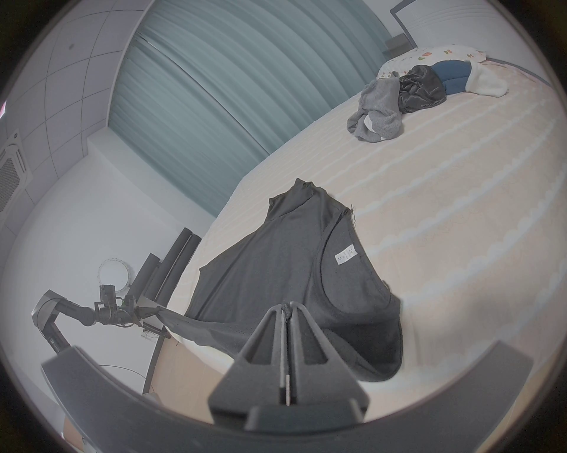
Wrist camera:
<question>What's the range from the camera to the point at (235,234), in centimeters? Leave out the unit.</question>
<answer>59.0</answer>
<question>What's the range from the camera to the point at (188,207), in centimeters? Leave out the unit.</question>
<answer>232.7</answer>
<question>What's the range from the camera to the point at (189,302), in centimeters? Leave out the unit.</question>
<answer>51.1</answer>
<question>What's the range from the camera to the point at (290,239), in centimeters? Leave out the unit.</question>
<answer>32.6</answer>
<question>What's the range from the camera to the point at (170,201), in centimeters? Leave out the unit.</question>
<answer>209.5</answer>
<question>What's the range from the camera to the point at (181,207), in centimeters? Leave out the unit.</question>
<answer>222.4</answer>
